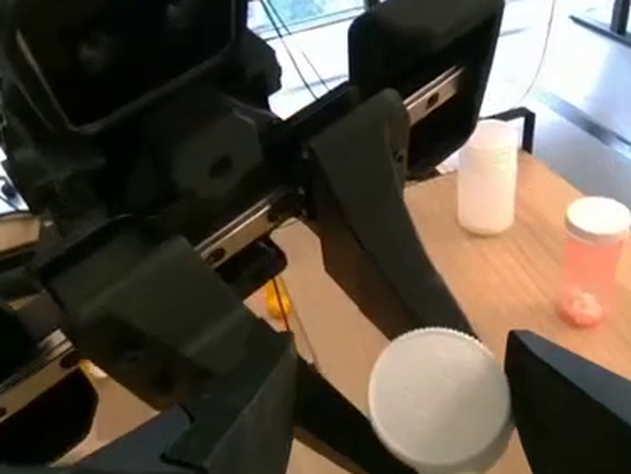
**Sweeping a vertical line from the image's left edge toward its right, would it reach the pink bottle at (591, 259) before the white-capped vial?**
No

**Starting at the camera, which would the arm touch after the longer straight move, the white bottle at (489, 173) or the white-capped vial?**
The white bottle

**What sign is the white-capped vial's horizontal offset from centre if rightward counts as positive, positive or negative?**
Positive

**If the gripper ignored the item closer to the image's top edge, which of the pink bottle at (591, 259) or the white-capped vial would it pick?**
The white-capped vial

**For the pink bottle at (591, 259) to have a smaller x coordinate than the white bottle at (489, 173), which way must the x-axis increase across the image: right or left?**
Left

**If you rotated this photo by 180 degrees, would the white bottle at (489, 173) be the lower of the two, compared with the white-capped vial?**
Yes

